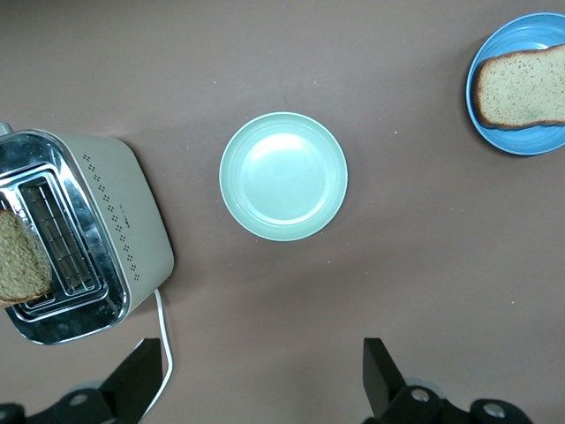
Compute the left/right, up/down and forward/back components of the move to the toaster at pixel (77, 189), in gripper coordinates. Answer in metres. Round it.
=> The fingertips will meet the toaster at pixel (77, 189) after a gripper-frame move of 0.22 metres to the left, 0.07 metres up and 0.22 metres forward.
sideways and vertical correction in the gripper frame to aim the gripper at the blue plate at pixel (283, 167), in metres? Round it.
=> Shift 0.01 metres to the right and 0.11 metres up.
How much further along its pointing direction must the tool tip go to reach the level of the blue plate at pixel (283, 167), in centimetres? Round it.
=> Estimated 39 centimetres.
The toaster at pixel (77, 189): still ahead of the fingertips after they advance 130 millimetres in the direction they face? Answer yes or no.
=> yes
